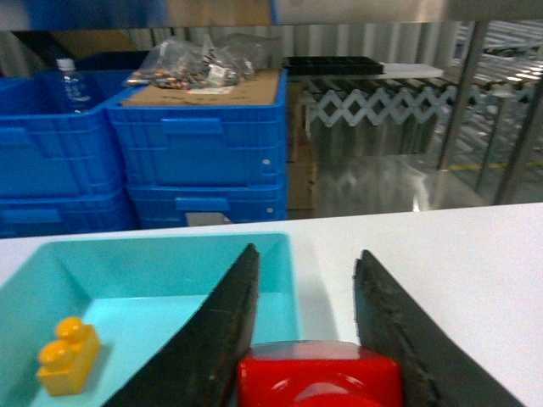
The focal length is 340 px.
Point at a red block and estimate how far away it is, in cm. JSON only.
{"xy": [304, 373], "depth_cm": 6.5}
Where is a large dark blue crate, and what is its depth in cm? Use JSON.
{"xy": [178, 146], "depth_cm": 62.9}
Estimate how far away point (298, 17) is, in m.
0.805
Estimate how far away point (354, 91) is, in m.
1.465
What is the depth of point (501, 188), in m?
1.089
